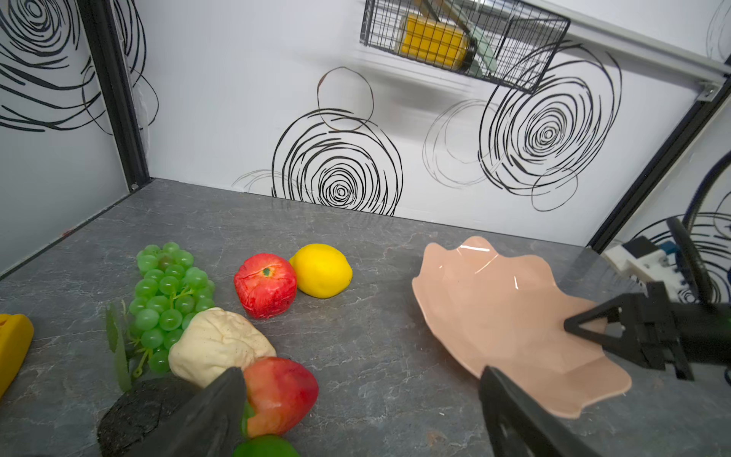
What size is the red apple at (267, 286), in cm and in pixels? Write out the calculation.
True size ≈ 7.0 cm
Edges: (254, 255), (279, 314)
Size in the image = sqrt((279 - 254)^2 + (314 - 255)^2) = 64 px
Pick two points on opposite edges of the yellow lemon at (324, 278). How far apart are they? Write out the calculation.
True size ≈ 7.3 cm
Edges: (313, 244), (331, 297)
Size in the image = sqrt((331 - 313)^2 + (297 - 244)^2) = 56 px
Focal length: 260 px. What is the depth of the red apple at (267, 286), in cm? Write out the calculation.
Depth = focal length * true size / size in the image = 260 * 7.0 / 64 = 28.4 cm
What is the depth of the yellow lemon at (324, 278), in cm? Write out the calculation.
Depth = focal length * true size / size in the image = 260 * 7.3 / 56 = 33.9 cm
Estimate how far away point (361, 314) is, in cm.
35.6
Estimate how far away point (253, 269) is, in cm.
28.6
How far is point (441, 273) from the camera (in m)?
0.388
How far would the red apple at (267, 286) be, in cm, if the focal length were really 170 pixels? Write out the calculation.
Depth = focal length * true size / size in the image = 170 * 7.0 / 64 = 18.6 cm
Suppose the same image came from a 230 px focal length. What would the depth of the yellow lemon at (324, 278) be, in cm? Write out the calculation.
Depth = focal length * true size / size in the image = 230 * 7.3 / 56 = 30.0 cm
